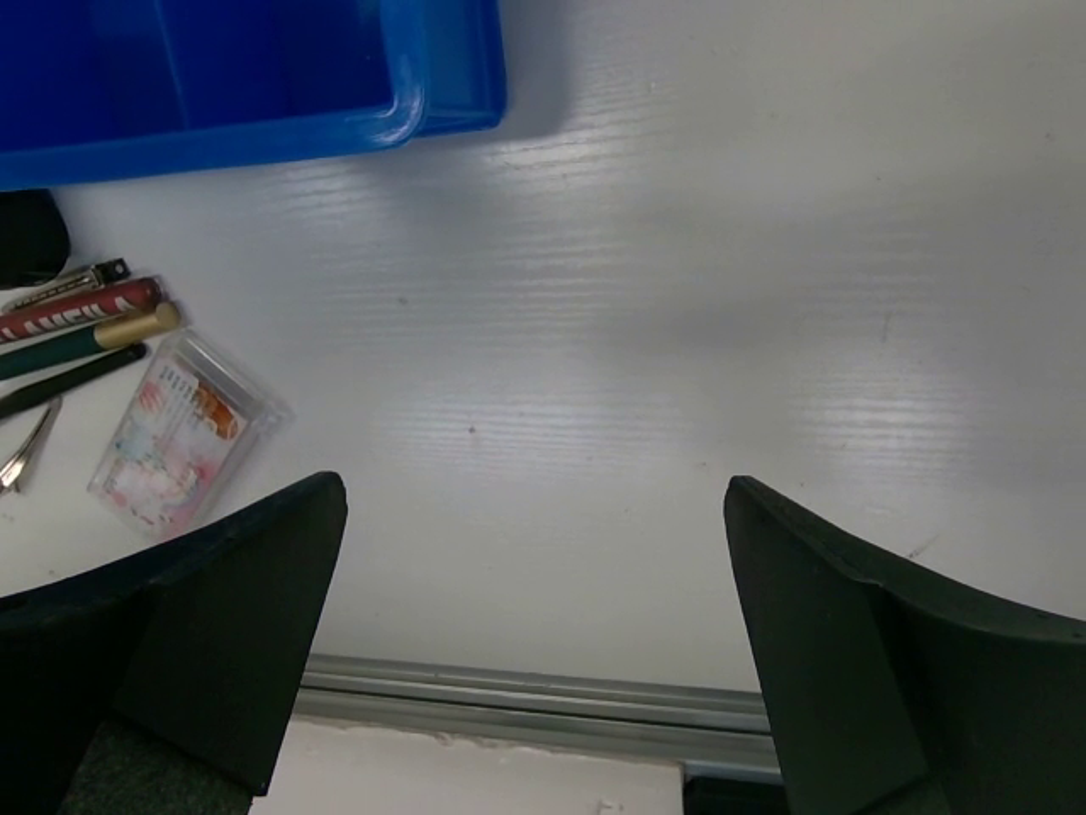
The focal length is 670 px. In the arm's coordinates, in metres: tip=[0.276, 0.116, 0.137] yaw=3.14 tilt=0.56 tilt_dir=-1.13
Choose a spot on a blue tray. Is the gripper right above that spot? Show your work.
Blue tray: at (119, 89)
Spot straight below the gripper: (626, 340)
Error right in the picture ≈ -0.210 m
Error up in the picture ≈ 0.094 m
Picture right, in the arm's axes = (cos(yaw), sin(yaw)) = (cos(3.14), sin(3.14)) = (-1.000, 0.002)
Picture up, in the arm's axes = (-sin(yaw), cos(yaw)) = (-0.002, -1.000)
Move = error right × picture right + error up × picture up = -0.210 × (-1.000, 0.002) + 0.094 × (-0.002, -1.000) = (0.210, -0.094) m
New position = tip + move = (0.276, 0.116) + (0.210, -0.094) = (0.486, 0.022) m
Length of the move = √(0.210² + (-0.094)²) = 0.230 m
Lined up (within 0.02 m)? 0.230 ≥ 0.02, so no
